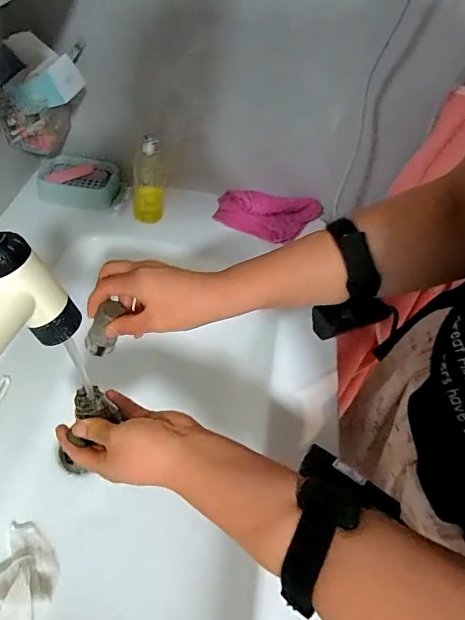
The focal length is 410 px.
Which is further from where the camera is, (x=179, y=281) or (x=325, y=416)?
(x=325, y=416)

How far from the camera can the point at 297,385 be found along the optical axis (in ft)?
1.658

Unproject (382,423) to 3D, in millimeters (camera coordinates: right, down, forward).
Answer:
(140, 106, 448)

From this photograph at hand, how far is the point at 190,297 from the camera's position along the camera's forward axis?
0.352m

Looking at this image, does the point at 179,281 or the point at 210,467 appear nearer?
the point at 210,467

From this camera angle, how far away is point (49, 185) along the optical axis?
1.964 feet

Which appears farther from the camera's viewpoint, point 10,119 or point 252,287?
point 10,119

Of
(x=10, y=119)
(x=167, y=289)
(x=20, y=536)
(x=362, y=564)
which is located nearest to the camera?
(x=362, y=564)

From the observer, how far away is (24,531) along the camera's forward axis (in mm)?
468

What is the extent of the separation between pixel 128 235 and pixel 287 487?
1.444ft

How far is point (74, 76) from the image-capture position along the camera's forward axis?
50.0cm

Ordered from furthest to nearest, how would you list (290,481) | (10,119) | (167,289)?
(10,119) > (167,289) > (290,481)

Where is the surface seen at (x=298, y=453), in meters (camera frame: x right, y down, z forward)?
(0.061, 0.142, 0.458)

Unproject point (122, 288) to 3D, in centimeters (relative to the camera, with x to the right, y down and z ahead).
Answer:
(-10.2, -2.1, 36.4)

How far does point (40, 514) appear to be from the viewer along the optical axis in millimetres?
486

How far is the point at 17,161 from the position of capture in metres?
0.598

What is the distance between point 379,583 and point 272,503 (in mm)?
67

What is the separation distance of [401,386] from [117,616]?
35.9 centimetres

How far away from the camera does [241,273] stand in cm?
37.2

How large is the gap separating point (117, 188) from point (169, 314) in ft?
1.233

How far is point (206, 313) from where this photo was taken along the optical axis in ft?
1.185

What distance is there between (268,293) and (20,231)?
1.468ft

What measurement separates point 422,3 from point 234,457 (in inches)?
19.84
